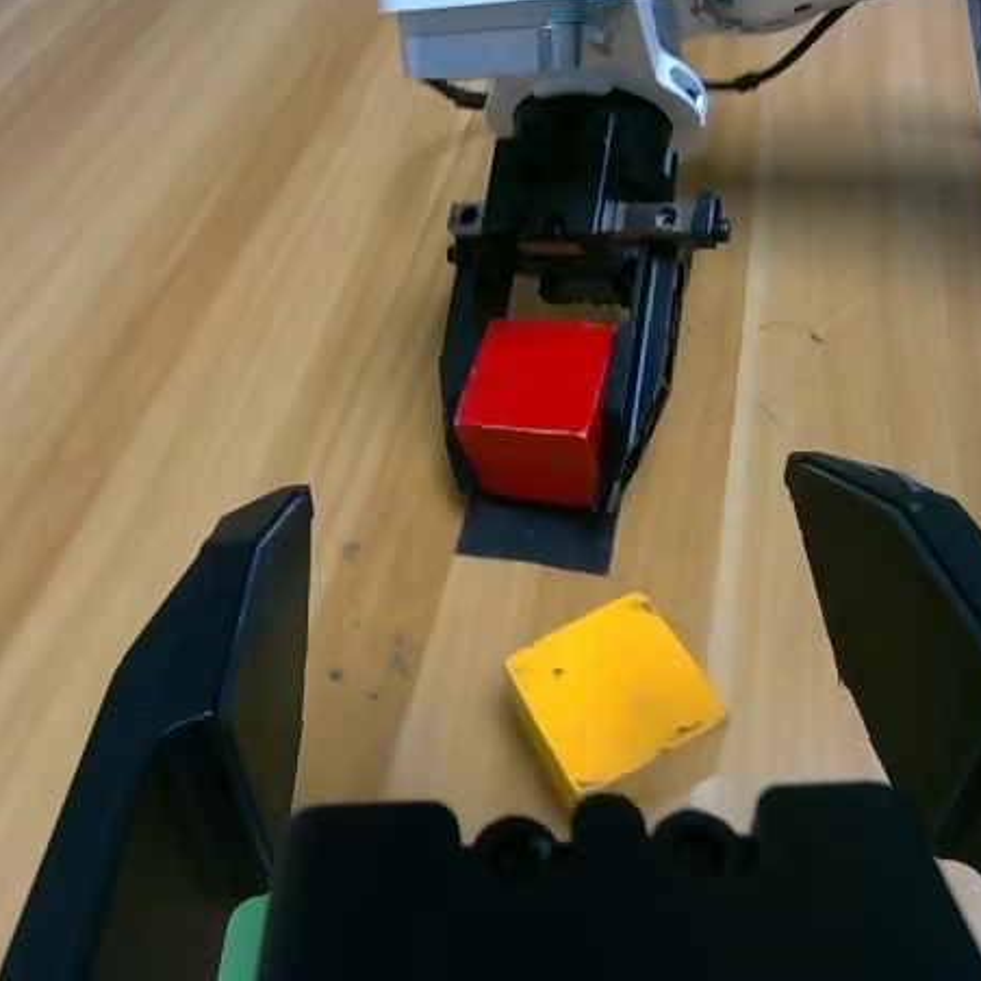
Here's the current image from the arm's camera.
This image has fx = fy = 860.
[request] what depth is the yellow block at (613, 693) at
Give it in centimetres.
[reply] 20.7 cm
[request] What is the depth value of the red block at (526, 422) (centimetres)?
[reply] 25.0 cm
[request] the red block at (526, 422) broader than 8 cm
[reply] nope
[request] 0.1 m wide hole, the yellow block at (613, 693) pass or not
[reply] yep
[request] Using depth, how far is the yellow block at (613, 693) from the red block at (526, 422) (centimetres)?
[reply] 8.2 cm
